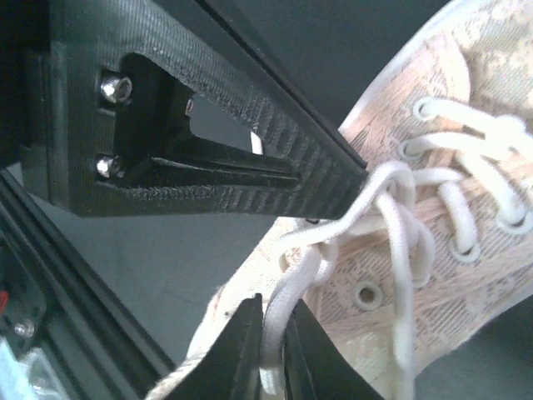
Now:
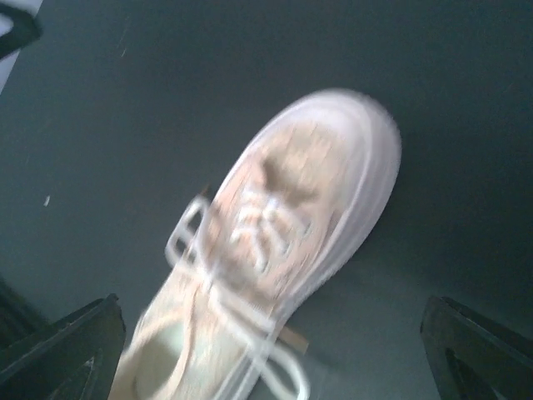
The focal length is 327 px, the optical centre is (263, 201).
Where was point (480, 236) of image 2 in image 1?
out of view
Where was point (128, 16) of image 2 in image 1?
out of view
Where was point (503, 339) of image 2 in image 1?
on the gripper
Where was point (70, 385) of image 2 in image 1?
on the gripper
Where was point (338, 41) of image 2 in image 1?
out of view
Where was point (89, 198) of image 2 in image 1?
hidden
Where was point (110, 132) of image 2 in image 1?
hidden
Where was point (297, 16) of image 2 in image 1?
out of view
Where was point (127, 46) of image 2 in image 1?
out of view
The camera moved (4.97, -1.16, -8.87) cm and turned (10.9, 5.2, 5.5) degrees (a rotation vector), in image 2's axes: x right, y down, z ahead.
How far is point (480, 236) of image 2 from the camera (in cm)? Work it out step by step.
Same point in image 1: out of view, so can't triangulate
Depth by eye ~ 18.8 cm
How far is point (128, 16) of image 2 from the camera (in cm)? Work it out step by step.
Same point in image 1: out of view, so can't triangulate
Depth by eye ~ 41.8 cm
